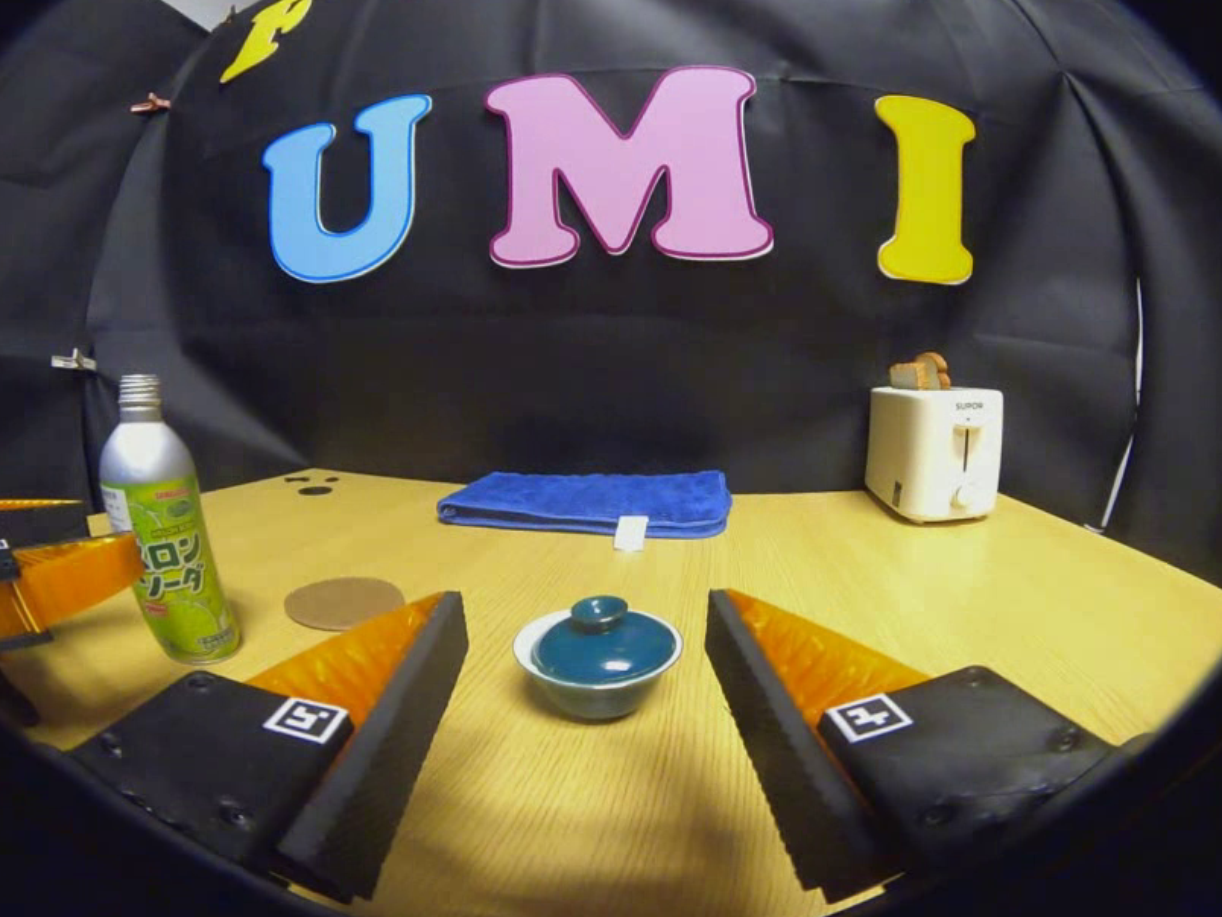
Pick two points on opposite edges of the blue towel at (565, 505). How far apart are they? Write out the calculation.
Physical size ≈ 37.1 cm
Endpoints: (438, 507), (730, 503)
Apparent size = sqrt((730 - 438)^2 + (507 - 503)^2) = 292 px
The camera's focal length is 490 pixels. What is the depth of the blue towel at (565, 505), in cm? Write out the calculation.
Depth = focal length * physical size / apparent size = 490 * 37.1 / 292 = 62.3 cm
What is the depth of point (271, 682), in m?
0.074
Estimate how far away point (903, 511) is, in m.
0.480
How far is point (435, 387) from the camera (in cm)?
74.4
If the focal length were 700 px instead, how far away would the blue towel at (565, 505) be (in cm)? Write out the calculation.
Depth = focal length * physical size / apparent size = 700 * 37.1 / 292 = 88.9 cm
